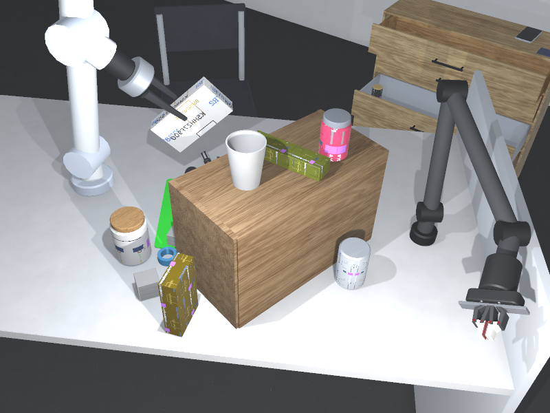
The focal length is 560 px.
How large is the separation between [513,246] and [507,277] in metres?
0.083

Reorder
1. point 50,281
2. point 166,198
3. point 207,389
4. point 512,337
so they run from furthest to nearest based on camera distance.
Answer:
point 207,389 → point 166,198 → point 50,281 → point 512,337

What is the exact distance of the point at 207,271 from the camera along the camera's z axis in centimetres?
123.3

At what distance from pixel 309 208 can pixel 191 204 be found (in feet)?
0.809

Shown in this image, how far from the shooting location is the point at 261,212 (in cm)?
112.2

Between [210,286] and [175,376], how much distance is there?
101.0cm

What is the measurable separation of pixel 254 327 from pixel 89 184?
0.647m

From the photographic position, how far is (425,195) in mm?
1393

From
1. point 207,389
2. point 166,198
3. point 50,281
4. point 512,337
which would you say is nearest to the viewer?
point 512,337

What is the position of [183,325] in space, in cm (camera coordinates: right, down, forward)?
(-19.9, 26.1, 122.5)

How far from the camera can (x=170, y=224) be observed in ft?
4.886

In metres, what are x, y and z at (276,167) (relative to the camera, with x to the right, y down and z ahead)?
(0.004, -0.085, 1.231)

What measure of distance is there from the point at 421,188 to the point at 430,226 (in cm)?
23.1

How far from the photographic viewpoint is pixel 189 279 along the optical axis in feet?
3.909

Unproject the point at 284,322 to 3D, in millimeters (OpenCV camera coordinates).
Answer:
(23, 262, 1268)

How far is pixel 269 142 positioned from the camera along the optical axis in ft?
4.056

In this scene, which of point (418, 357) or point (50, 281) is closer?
point (418, 357)

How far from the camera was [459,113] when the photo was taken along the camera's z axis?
123.5 cm

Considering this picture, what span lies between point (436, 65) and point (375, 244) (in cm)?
143.5

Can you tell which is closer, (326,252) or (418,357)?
(418,357)

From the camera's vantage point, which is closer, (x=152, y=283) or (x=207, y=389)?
(x=152, y=283)

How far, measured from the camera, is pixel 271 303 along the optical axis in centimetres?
129.1

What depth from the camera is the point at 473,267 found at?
1.411 metres
